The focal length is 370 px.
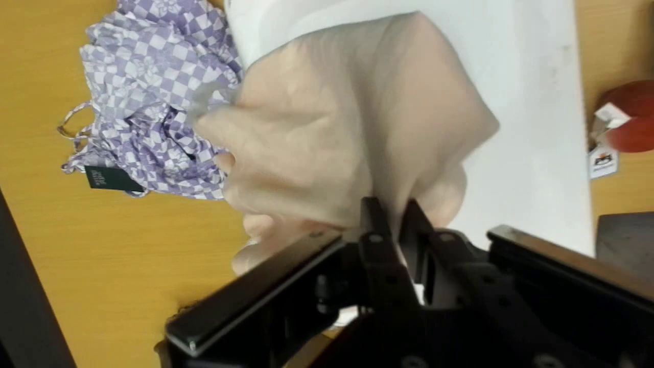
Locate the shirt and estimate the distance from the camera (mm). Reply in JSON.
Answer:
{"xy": [311, 138], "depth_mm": 191}

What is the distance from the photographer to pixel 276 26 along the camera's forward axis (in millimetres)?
322

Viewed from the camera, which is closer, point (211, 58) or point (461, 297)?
point (461, 297)

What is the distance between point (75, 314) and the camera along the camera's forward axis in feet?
2.307

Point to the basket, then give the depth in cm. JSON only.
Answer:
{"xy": [531, 127], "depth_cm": 31.8}

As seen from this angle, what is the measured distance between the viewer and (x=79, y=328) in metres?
0.715

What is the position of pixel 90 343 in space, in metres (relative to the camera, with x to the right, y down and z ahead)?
(-0.454, 0.307, 0.724)

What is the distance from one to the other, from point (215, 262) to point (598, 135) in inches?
21.94

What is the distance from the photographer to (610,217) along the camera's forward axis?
0.490 m

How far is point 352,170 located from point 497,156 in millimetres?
203

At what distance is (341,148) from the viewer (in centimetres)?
18.6

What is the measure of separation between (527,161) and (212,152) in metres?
0.376

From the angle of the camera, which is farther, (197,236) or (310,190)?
(197,236)

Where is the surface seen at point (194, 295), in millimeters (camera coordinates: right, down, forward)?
(-227, 191, 644)

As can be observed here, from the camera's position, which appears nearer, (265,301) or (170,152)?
(265,301)

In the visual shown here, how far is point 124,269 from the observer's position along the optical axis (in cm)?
64.9

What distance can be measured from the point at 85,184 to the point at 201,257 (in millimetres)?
219

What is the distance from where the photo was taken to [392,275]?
9.9cm

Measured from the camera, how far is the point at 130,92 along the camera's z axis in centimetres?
47.2
